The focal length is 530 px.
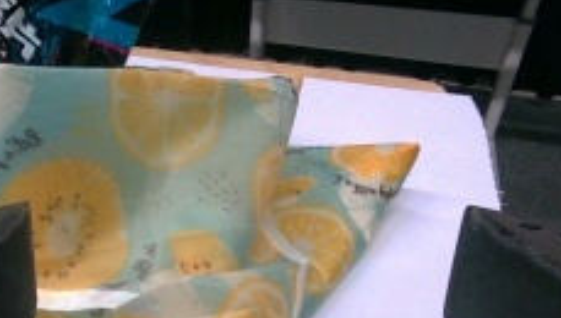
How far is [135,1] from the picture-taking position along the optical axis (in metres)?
0.266

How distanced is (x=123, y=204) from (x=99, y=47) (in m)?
0.137

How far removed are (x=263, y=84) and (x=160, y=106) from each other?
0.045 metres

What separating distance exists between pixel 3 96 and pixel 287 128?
0.346ft

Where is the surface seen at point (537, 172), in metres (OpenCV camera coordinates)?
(0.751, 0.047, 1.735)

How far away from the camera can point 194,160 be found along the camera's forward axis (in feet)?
0.606

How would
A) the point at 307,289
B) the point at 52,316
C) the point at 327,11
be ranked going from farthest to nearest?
the point at 327,11, the point at 307,289, the point at 52,316

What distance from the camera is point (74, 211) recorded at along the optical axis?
15.9cm

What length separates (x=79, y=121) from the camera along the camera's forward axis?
156mm

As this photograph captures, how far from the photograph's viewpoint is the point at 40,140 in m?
0.148

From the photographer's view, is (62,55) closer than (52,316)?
No

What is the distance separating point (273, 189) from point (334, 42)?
1.640 m

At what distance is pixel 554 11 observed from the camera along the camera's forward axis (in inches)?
79.22

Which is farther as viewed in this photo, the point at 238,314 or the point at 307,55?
the point at 307,55

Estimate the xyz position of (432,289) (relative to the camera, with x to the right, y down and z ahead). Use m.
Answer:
(0.068, 0.060, 0.252)

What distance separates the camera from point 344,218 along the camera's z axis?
0.256 meters

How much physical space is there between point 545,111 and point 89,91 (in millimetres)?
2232

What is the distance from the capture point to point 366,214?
26.1 centimetres

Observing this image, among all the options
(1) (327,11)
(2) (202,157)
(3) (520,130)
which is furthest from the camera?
(3) (520,130)

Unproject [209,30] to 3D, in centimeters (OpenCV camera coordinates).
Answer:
(-27.8, -49.1, 207.7)

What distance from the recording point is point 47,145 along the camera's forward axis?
5.91 inches

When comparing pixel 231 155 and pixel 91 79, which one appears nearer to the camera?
pixel 91 79

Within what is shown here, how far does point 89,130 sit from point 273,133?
2.79 inches
